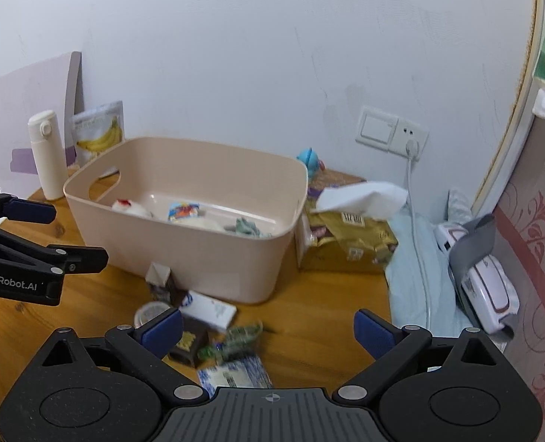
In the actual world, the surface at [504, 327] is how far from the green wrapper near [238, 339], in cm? 47.2 cm.
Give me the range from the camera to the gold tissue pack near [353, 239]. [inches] 13.8 in.
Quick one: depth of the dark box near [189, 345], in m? 0.235 m.
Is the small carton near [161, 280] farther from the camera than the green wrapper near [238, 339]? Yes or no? Yes.
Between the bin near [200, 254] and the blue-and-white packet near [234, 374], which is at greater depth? The bin.
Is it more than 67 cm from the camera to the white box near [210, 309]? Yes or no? No.
